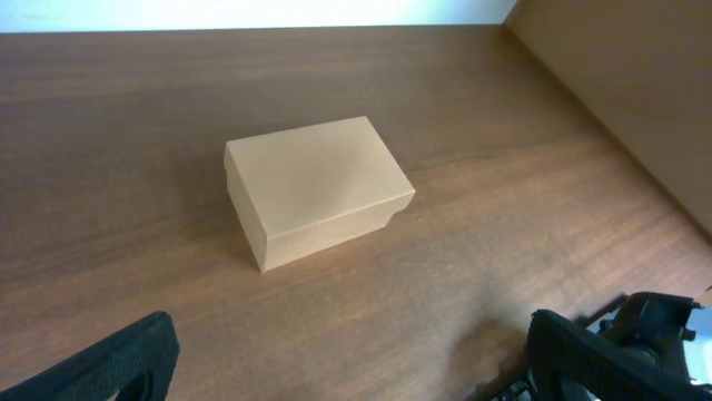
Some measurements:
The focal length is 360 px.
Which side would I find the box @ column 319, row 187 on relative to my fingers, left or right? left
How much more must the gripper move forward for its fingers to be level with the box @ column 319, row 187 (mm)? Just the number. 312
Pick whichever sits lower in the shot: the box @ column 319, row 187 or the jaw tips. the jaw tips
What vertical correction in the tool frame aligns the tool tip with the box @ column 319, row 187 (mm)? down 98
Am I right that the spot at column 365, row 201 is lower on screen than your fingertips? no
